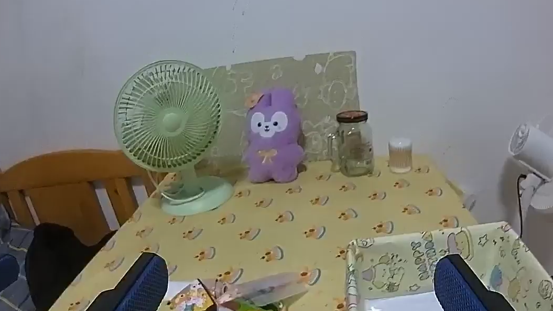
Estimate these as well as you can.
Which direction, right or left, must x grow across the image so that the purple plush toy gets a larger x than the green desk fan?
right
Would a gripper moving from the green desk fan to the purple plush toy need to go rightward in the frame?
yes
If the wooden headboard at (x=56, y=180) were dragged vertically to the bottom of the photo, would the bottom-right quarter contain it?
no
